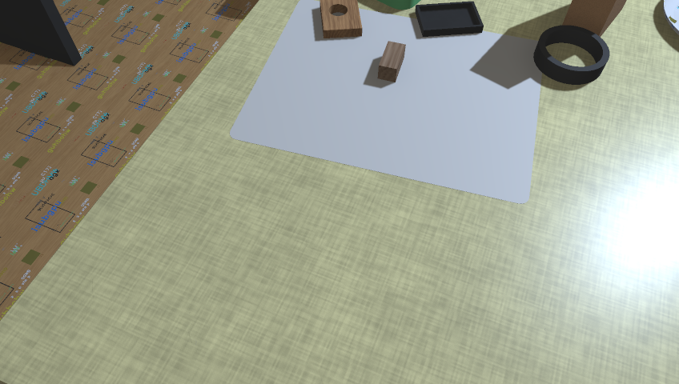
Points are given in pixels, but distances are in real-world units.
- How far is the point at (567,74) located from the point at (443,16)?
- ~7.8 inches
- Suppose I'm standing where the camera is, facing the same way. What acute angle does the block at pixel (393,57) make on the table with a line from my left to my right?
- ~73 degrees
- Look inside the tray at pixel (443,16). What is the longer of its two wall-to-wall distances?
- ~3.1 inches
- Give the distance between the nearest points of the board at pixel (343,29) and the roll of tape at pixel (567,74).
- ~9.5 inches
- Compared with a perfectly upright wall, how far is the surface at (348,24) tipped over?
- ~89 degrees
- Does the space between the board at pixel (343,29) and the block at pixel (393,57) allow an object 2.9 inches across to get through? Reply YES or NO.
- NO
